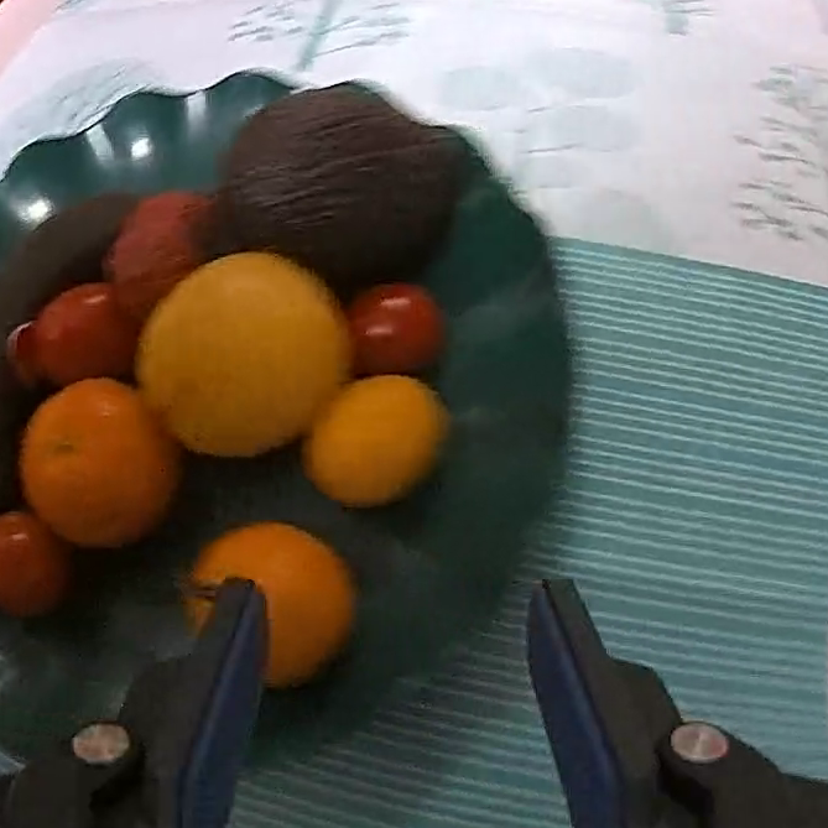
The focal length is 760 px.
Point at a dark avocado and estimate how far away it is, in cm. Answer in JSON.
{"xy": [334, 183], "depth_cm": 19.9}
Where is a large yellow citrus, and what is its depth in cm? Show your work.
Pixel: (245, 350)
Edges: (170, 429), (318, 280)
Size in pixels = √((318 − 170)² + (429 − 280)²) = 210 px
True size ≈ 5.2 cm
Distance from the camera = focal length × true size ÷ size in pixels = 760 × 5.2 ÷ 210 = 18.8 cm
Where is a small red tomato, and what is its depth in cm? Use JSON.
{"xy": [19, 557], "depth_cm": 18.4}
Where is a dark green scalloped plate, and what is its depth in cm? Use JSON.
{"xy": [431, 563], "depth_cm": 18.7}
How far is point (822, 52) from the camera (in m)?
0.283
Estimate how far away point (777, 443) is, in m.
0.205
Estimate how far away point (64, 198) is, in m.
0.261
